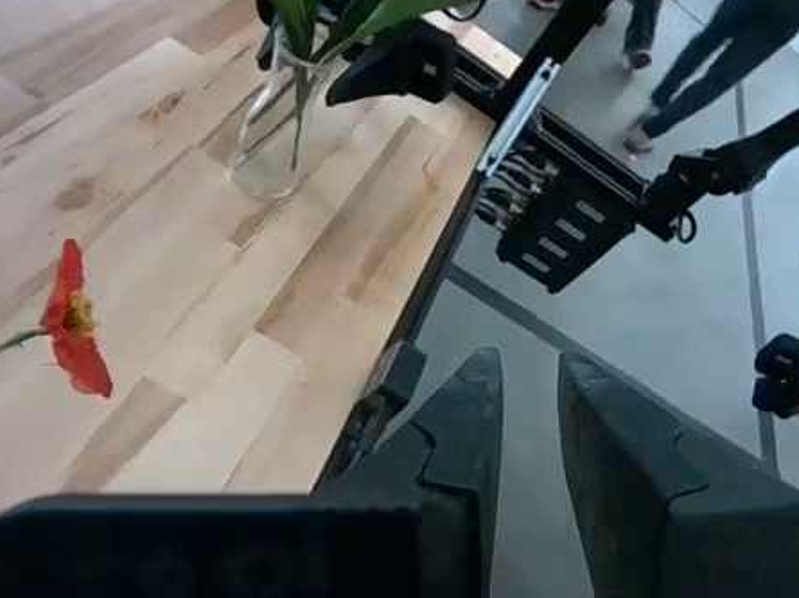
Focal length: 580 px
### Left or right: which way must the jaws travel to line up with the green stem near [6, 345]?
left

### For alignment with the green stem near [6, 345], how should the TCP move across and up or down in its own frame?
left 29.8 centimetres / down 10.0 centimetres

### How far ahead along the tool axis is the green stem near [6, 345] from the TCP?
21.4 centimetres

